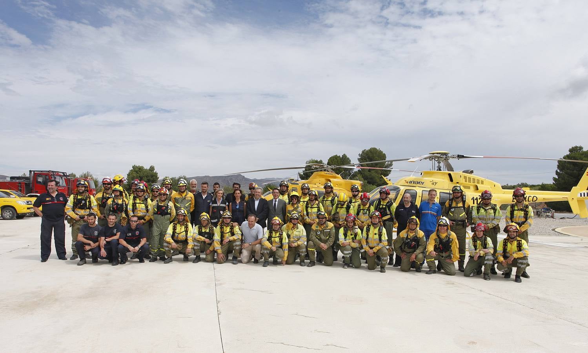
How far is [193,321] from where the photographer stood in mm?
4383

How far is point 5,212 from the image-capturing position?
737 inches

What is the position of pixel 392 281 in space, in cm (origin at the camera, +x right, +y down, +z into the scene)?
(171, 183, 679)

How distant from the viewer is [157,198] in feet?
27.6

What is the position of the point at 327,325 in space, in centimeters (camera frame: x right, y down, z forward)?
(37, 167, 436)

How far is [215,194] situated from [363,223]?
3.46 m

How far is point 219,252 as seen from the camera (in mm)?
8008

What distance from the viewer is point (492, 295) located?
19.4 ft

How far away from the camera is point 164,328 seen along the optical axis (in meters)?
4.17

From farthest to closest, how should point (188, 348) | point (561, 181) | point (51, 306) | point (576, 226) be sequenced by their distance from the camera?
point (561, 181) → point (576, 226) → point (51, 306) → point (188, 348)

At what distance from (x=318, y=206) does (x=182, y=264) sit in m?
3.16

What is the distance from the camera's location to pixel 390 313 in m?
4.83

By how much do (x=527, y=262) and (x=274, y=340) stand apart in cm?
561

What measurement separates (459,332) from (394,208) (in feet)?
15.2

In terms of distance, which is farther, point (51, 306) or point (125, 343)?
point (51, 306)

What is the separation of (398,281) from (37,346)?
5.27 m

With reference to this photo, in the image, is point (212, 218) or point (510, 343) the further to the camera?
point (212, 218)

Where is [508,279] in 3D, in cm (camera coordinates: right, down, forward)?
(401, 191, 724)

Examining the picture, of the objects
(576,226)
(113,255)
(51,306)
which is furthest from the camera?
(576,226)

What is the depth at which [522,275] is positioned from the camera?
730cm

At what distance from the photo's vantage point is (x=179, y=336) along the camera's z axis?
3945 millimetres

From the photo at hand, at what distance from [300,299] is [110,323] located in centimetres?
240

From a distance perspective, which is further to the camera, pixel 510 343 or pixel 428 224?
pixel 428 224
